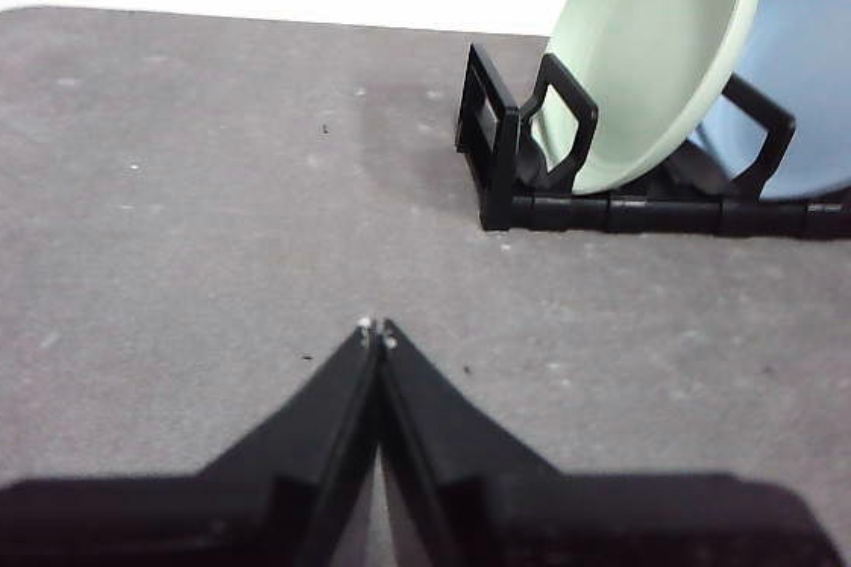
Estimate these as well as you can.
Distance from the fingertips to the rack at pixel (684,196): 35.4 cm.
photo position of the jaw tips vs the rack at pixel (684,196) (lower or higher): Lower.
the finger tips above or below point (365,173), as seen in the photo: Below.
